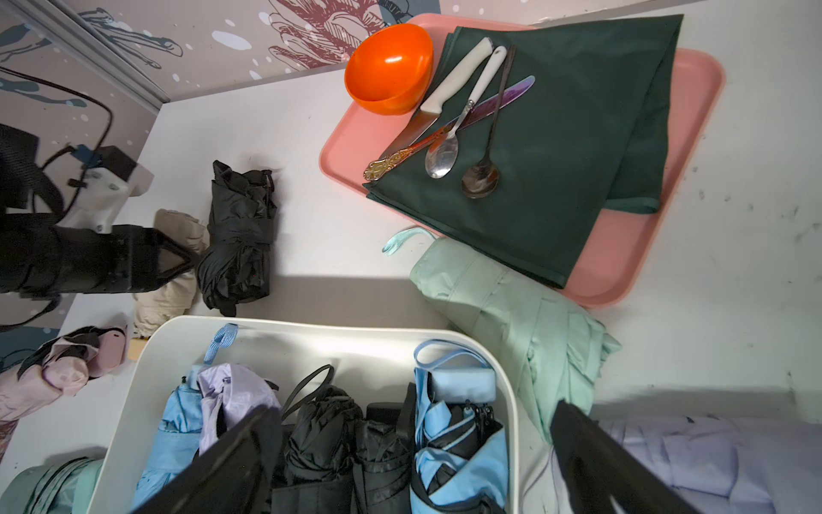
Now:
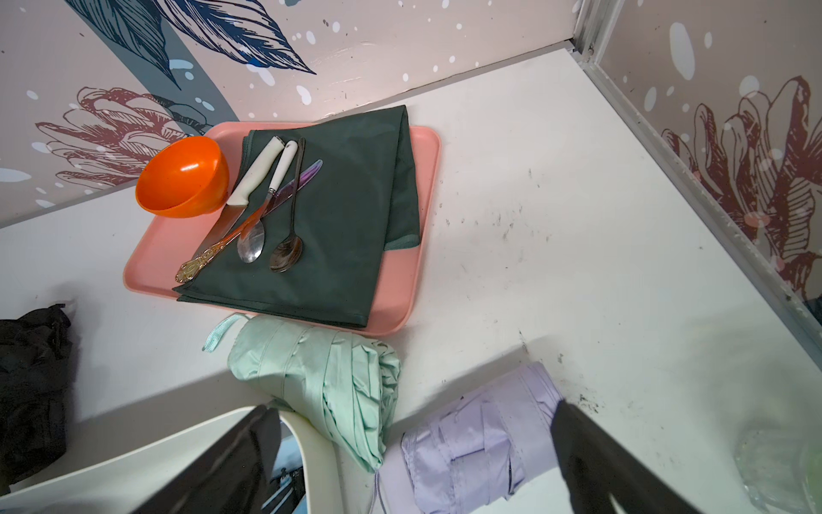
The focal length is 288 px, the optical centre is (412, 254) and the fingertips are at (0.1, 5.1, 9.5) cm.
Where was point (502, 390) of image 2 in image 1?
[770, 443]
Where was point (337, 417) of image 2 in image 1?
[539, 379]
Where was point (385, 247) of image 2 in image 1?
[605, 204]
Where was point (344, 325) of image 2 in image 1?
[537, 278]
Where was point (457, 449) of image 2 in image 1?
[686, 479]
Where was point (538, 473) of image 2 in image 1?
out of view
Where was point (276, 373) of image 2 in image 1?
[470, 305]
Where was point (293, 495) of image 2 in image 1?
[476, 430]
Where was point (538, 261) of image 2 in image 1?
out of view
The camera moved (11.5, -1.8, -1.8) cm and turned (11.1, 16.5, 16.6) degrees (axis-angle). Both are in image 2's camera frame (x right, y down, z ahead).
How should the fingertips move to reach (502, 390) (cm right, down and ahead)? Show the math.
Match in image 1: (770, 443)
Lens distortion: small
Corrected for the turn = (770, 443) rotated by (-11.1, -16.5, -16.6) degrees = (669, 379)
Shift in x = 669 - 502 = 167 px
Pixels from centre = 669 - 412 = 257 px
Depth = (focal length * move right - pixels from centre * move ahead) / shift = (288 * 11.5 - 257 * (-1.8)) / 167 = (3312 - (-462.6)) / 167 = 3774.6 / 167 = 22.6 cm
Right of the camera ≈ 7.1 cm
Down from the camera ≈ 10.0 cm
From the fingertips = (right, down, depth) - fingertips = (7.1, 10.0, 22.6) - (0.1, 5.1, 9.5) = (7.0, 4.9, 13.1) cm
Between the fingers? no
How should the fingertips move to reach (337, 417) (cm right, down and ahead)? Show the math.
Match in image 1: (539, 379)
Lens distortion: small
Corrected for the turn = (539, 379) rotated by (-11.1, -16.5, -16.6) degrees = (494, 403)
Shift in x = 494 - 337 = 157 px
Pixels from centre = 494 - 412 = 82 px
Depth = (focal length * move right - pixels from centre * move ahead) / shift = (288 * 11.5 - 82 * (-1.8)) / 157 = (3312 - (-147.6)) / 157 = 3459.6 / 157 = 22.0 cm
Right of the camera ≈ -5.7 cm
Down from the camera ≈ 11.6 cm
From the fingertips = (right, down, depth) - fingertips = (-5.7, 11.6, 22.0) - (0.1, 5.1, 9.5) = (-5.8, 6.5, 12.5) cm
Between the fingers? no
